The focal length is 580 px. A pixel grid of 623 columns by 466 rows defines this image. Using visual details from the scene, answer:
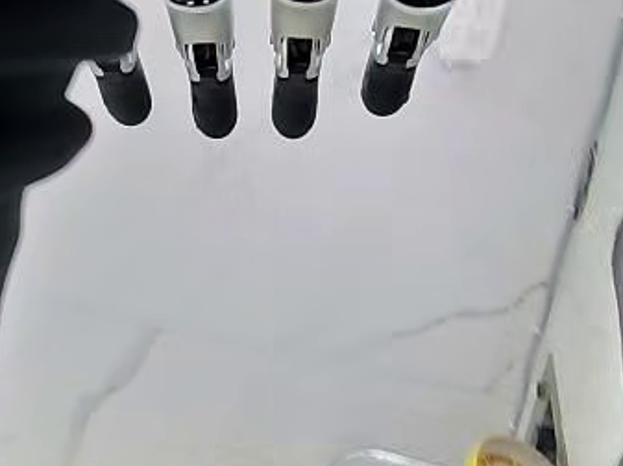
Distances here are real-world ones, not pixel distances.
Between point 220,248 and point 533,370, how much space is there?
51.7 cm

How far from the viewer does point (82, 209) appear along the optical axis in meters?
0.982

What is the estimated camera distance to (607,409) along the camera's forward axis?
1.860 feet

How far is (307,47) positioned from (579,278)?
0.686 meters

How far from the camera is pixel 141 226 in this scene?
38.12 inches

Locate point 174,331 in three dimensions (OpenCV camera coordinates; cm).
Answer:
(-25.3, 18.3, 106.1)

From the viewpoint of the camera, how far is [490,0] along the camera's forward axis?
2.379 feet

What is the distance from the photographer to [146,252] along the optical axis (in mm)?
994

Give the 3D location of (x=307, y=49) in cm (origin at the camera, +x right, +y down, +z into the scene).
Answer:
(-0.1, -5.1, 15.9)

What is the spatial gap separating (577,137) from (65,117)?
824 mm

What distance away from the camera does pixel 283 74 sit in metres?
0.171

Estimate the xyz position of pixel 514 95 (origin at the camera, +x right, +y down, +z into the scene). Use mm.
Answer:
(261, -180, 780)

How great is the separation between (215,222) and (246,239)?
0.191ft

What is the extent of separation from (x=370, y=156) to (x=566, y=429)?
0.413m

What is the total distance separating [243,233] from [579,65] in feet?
1.710

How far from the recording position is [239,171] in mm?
891

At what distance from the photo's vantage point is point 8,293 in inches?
44.41

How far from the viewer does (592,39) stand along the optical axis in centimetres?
73.5
